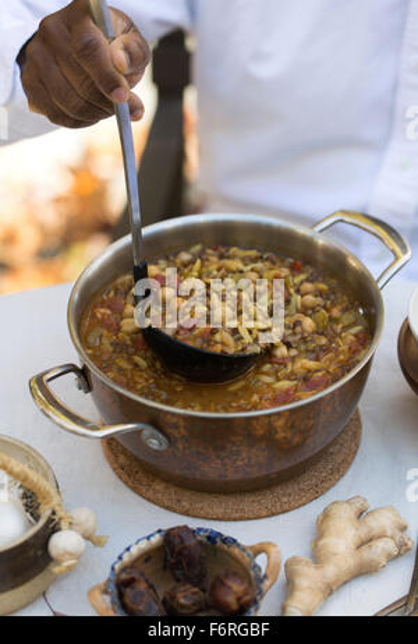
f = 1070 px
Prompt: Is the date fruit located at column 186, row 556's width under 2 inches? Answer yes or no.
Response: yes

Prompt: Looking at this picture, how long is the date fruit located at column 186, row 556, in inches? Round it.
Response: 2

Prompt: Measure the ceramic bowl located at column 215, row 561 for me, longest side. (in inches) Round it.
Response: 5

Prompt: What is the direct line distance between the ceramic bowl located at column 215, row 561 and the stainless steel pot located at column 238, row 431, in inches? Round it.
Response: 4

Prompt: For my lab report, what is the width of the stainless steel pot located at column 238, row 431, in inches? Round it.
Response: 11

